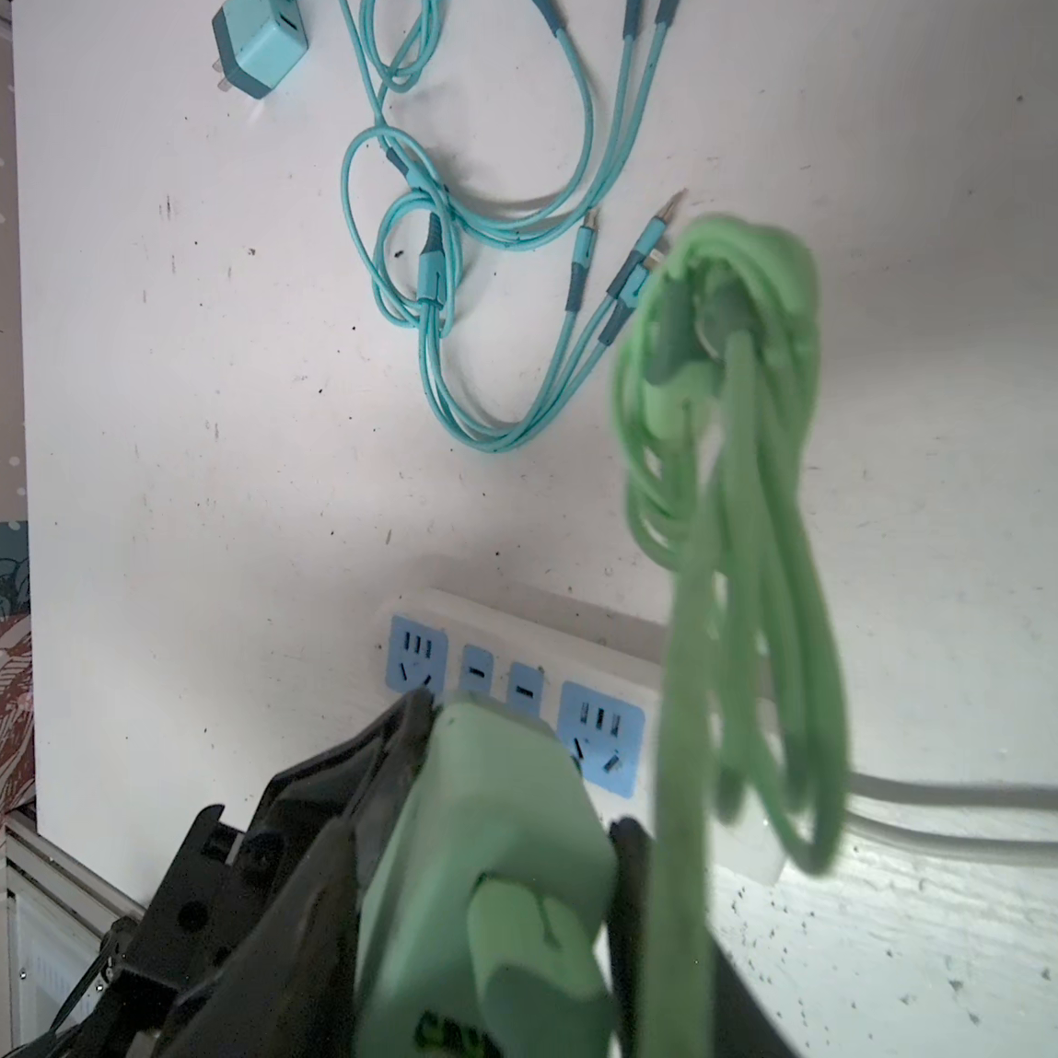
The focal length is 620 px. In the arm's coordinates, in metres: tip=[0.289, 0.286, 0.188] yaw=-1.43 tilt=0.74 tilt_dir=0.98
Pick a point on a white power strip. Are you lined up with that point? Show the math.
White power strip: at (563, 646)
Spot straight below the gripper: (473, 850)
Error right in the picture ≈ -0.062 m, after correcting for the viewing angle (in raw pixels, the point is right of the landing spot)
Error up in the picture ≈ -0.007 m, after correcting for the viewing angle (in raw pixels, the point is above the landing spot)
Picture right, in the arm's axes = (cos(yaw), sin(yaw)) = (cos(-1.43), sin(-1.43)) = (0.140, -0.990)
Picture up, in the arm's axes = (-sin(yaw), cos(yaw)) = (0.990, 0.140)
Move = error right * picture right + error up * picture up = -0.062 * (0.140, -0.990) + (-0.007) * (0.990, 0.140) = (-0.016, 0.060) m
Goal = tip + move = (0.289, 0.286) + (-0.016, 0.060) = (0.273, 0.346) m
Distance to move = sqrt((-0.016)^2 + 0.060^2) = 0.062 m
Lined up (within 0.02 m)? 0.062 >= 0.02, so no
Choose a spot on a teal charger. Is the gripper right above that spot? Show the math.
Teal charger: at (259, 43)
Spot straight below the gripper: (473, 850)
Error right in the picture ≈ -0.233 m
Error up in the picture ≈ 0.280 m
Picture right, in the arm's axes = (cos(yaw), sin(yaw)) = (cos(-1.43), sin(-1.43)) = (0.140, -0.990)
Picture up, in the arm's axes = (-sin(yaw), cos(yaw)) = (0.990, 0.140)
Move = error right * picture right + error up * picture up = -0.233 * (0.140, -0.990) + 0.280 * (0.990, 0.140) = (0.245, 0.270) m
Goal = tip + move = (0.289, 0.286) + (0.245, 0.270) = (0.534, 0.556) m
Distance to move = sqrt(0.245^2 + 0.270^2) = 0.365 m
Lined up (within 0.02 m)? 0.365 >= 0.02, so no
